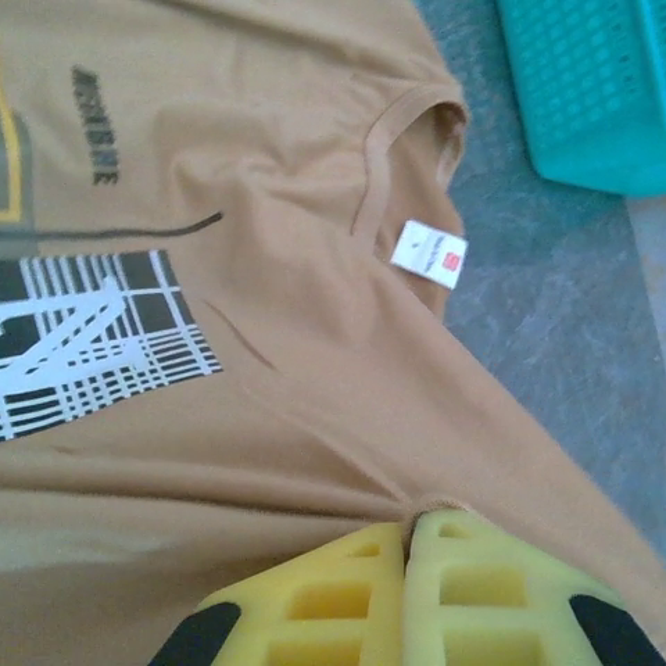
After a horizontal flip (left swapped with right), which half of the image would the part of the basket located at (632, 97) be in, left or right? left
Pulling the basket located at (632, 97) to centre it in the picture: is the trailing edge its right or left side? right
